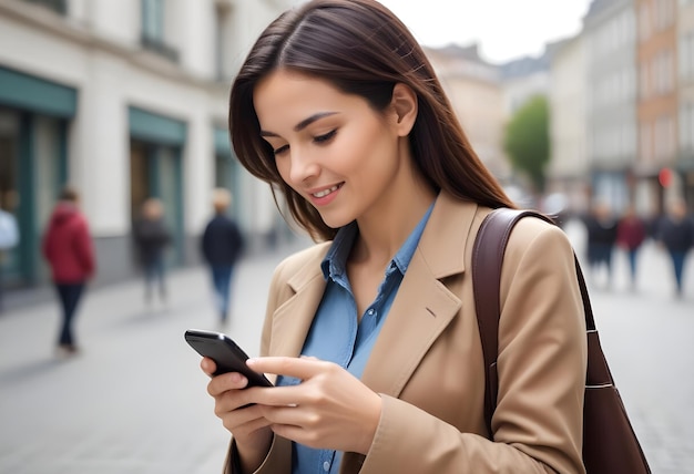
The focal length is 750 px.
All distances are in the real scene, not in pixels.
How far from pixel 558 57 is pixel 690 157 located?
98.5 ft

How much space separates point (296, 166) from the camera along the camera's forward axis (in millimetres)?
1535

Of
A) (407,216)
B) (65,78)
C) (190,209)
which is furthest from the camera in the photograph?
(190,209)

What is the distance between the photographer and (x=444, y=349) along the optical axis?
4.73 feet

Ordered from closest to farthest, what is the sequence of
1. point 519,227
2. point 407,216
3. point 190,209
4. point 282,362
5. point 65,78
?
point 282,362
point 519,227
point 407,216
point 65,78
point 190,209

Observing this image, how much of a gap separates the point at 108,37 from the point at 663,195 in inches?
1382

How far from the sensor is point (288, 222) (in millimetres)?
2256

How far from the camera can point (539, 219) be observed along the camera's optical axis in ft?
4.88

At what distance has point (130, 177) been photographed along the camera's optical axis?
17953mm

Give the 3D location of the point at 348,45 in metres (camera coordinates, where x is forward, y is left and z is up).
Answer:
(1.50, 0.00, 0.39)

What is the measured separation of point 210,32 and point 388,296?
22110mm

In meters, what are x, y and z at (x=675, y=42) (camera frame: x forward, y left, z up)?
(37.19, -16.40, 9.71)

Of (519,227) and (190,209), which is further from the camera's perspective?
(190,209)

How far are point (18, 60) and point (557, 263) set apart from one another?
42.0 feet

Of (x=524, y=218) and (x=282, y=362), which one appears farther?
(x=524, y=218)

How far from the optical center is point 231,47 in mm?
23984

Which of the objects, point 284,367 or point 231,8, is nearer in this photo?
point 284,367

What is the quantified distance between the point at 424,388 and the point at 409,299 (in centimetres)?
20

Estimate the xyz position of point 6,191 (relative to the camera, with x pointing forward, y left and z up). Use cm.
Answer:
(1298, 593, 80)

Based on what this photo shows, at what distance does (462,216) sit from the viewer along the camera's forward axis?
161 cm

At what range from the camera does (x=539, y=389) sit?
1.31 m

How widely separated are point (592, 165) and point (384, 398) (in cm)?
5457

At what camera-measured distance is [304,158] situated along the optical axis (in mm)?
1531
